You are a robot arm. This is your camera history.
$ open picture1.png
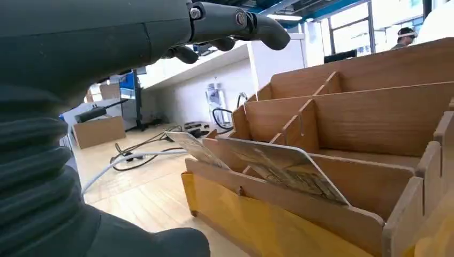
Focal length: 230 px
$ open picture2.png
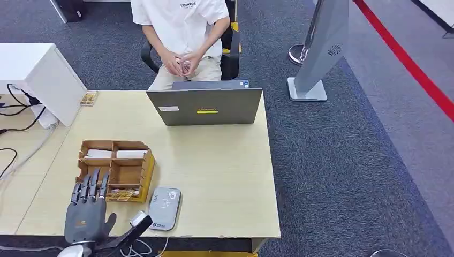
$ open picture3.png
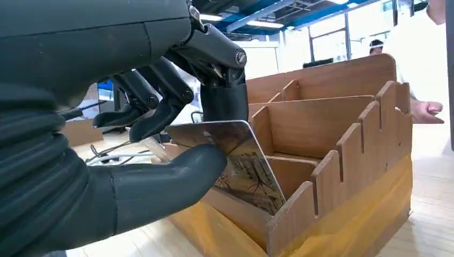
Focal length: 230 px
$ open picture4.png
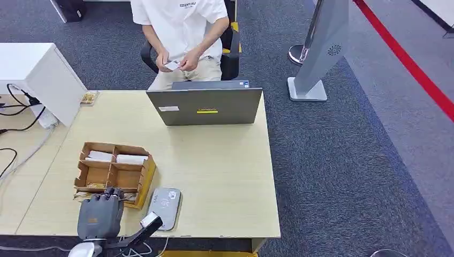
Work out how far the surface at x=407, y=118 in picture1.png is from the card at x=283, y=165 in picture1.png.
approximately 0.117 metres

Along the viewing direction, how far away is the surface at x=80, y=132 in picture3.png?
approximately 1.106 metres

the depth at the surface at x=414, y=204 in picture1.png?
approximately 0.095 metres

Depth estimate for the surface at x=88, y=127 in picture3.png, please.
approximately 1.131 metres

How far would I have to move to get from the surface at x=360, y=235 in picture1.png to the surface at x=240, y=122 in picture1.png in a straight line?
approximately 0.202 metres

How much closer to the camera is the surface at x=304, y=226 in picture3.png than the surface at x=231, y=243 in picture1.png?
0.087 metres

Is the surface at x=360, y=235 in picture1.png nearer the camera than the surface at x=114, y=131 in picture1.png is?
yes

